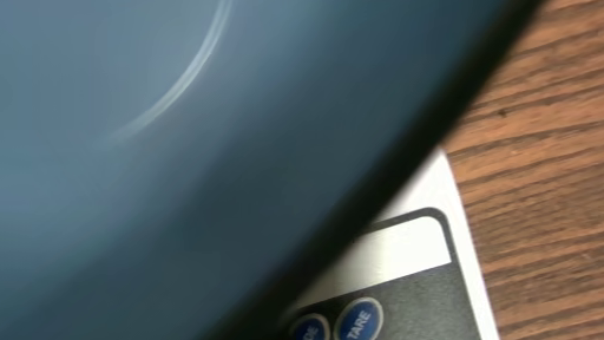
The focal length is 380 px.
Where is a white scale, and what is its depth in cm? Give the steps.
Pixel: (395, 328)
Edges: (294, 326), (480, 274)
Span in the image = sqrt((480 - 294)^2 + (326 - 274)^2) = 193 px
Real span: about 5.0 cm
Distance = focal length * real span / span in the image = 380 * 5.0 / 193 = 9.8 cm
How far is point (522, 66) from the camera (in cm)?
11.7
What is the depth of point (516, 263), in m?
0.115
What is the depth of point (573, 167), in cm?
11.5
